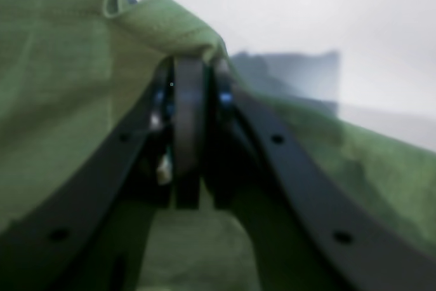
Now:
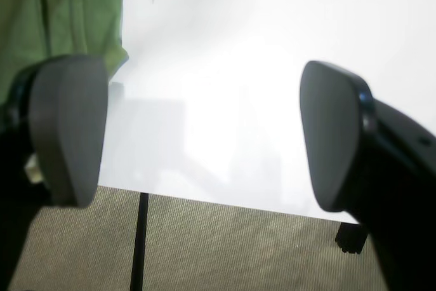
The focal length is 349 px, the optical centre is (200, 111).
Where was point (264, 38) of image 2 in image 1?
out of view
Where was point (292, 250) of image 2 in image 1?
out of view
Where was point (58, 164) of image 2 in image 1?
on the gripper
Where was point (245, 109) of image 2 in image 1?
out of view
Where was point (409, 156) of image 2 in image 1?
on the gripper
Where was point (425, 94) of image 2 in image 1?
out of view
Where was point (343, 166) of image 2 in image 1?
on the gripper
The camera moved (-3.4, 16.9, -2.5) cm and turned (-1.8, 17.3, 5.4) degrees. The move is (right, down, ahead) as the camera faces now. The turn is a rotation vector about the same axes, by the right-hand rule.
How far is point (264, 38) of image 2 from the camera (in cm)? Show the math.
In image 1: out of view, so can't triangulate
Depth: about 20.5 cm
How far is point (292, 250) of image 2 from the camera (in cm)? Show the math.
In image 1: out of view, so can't triangulate
Depth: about 106.9 cm
